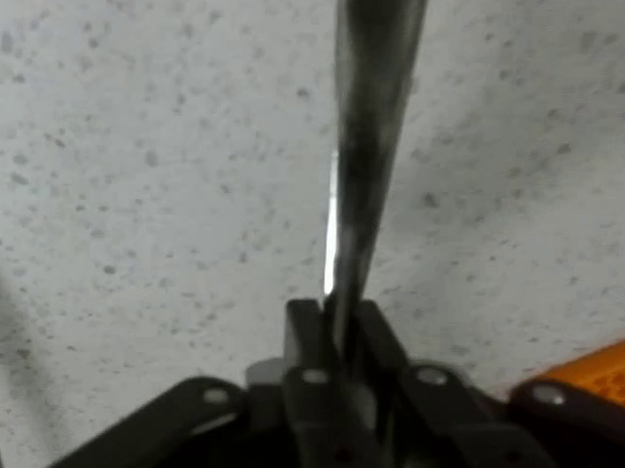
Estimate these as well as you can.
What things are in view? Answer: Black gripper, held utensil-like object, speckled surface, orange object
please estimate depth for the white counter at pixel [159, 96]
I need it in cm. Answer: about 15.7 cm
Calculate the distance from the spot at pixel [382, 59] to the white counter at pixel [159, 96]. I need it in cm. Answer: about 5.0 cm
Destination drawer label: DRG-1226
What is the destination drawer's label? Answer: DRG-1226
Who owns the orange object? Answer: Can't tell from the photo
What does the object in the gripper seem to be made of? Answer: It seems to be made of shiny metal.
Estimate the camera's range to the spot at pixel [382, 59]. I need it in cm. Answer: about 14.5 cm
